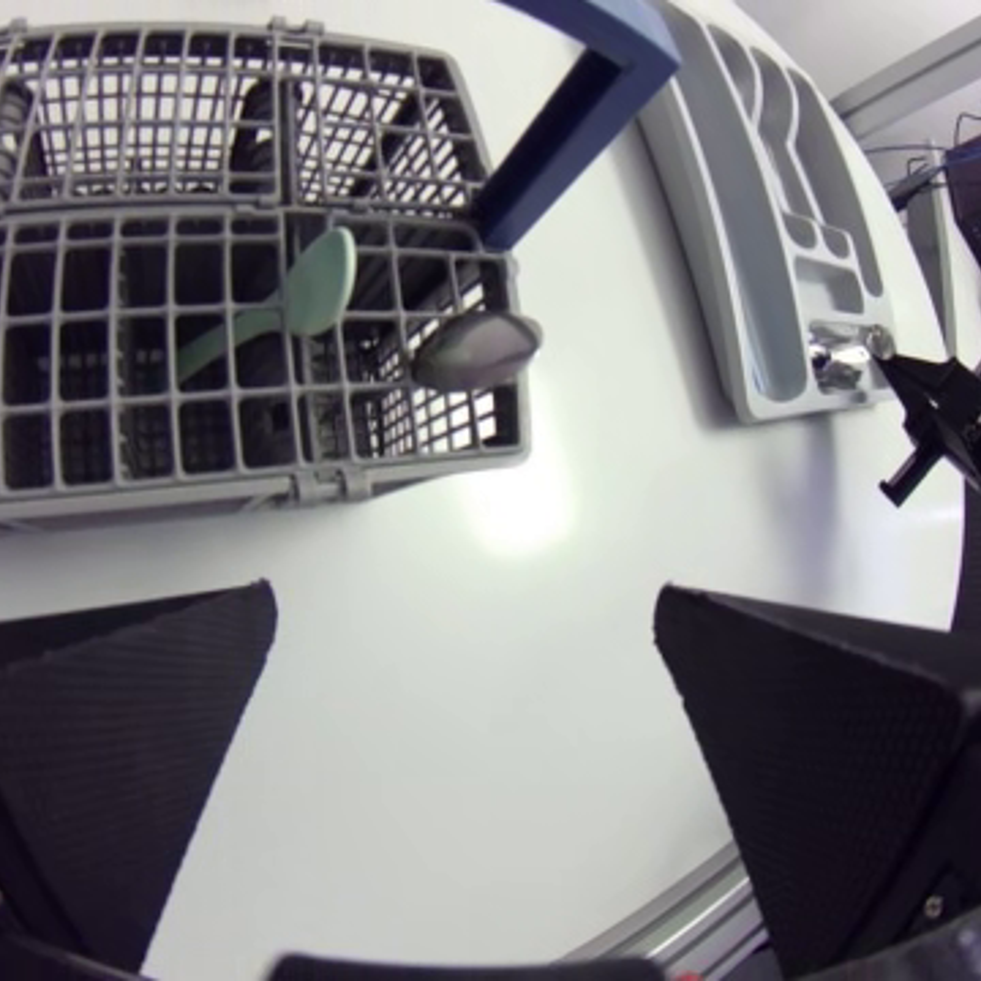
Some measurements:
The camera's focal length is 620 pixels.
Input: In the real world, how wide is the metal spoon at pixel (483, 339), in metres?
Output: 0.020 m.
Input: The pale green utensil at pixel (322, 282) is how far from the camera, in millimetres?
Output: 137 mm.
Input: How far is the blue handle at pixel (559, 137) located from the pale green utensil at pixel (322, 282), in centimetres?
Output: 6.9 cm.
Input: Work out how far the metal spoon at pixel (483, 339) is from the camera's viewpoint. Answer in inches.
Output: 6.0 in.
